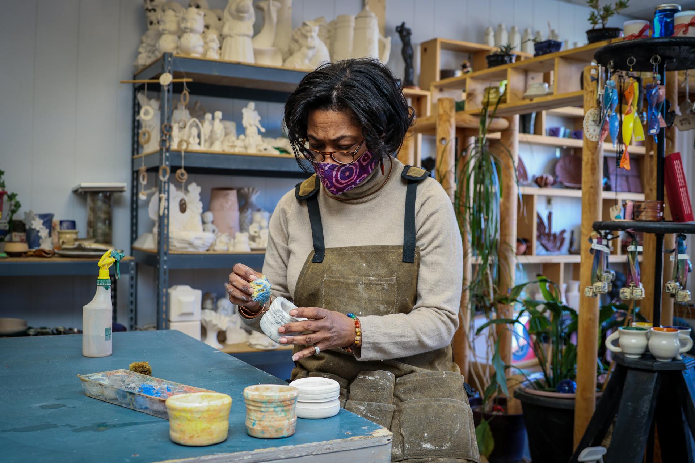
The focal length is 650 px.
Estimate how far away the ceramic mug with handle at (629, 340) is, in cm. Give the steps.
Opposite edges: (605, 342), (647, 342)
Actual size ≈ 14.5 cm
Apparent size = 647 − 605 = 42 px
Depth = focal length × actual size / apparent size = 650 × 14.5 / 42 = 224.4 cm
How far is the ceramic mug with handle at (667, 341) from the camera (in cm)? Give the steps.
Opposite edges: (647, 343), (692, 343)
Actual size ≈ 14.9 cm
Apparent size = 692 − 647 = 45 px
Depth = focal length × actual size / apparent size = 650 × 14.9 / 45 = 215.2 cm
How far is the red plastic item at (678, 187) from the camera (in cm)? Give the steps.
Opposite edges: (669, 154), (683, 221)
Actual size ≈ 23.4 cm
Apparent size = √((683 − 669)² + (221 − 154)²) = 68 px
Depth = focal length × actual size / apparent size = 650 × 23.4 / 68 = 223.7 cm
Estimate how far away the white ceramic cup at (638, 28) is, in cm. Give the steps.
Opposite edges: (623, 28), (650, 28)
Actual size ≈ 10.9 cm
Apparent size = 650 − 623 = 27 px
Depth = focal length × actual size / apparent size = 650 × 10.9 / 27 = 262.4 cm
